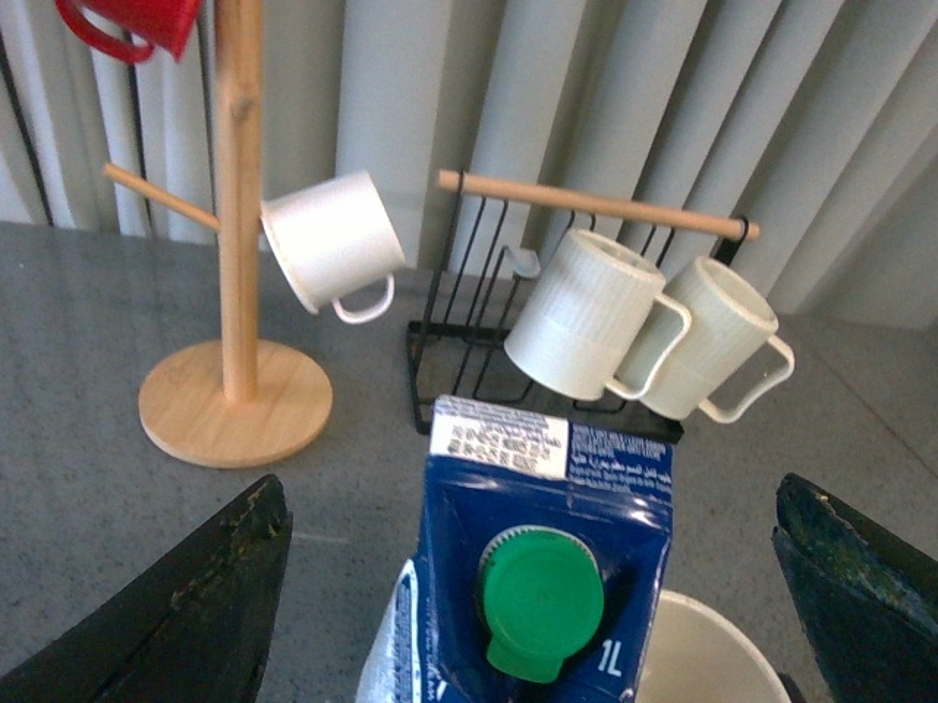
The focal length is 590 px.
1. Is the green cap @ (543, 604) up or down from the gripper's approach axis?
In the gripper's own frame, the vertical direction toward the green cap @ (543, 604) is down.
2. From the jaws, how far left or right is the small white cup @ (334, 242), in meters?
Maybe 0.086 meters to the left.
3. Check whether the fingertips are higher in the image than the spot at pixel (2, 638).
Yes.
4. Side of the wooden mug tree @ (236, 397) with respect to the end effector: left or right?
Easy: left.
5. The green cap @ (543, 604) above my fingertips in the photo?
No.
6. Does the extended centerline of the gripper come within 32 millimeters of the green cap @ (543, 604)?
no
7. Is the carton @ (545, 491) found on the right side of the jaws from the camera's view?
yes
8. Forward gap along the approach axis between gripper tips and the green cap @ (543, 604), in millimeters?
15 millimeters ahead.
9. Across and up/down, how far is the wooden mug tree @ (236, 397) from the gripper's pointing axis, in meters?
It's 0.169 meters to the left and 0.154 meters down.
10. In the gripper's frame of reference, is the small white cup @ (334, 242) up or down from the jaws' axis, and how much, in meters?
Shift 0.040 meters down.
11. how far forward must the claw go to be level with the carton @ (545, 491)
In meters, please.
Still 0.037 meters.
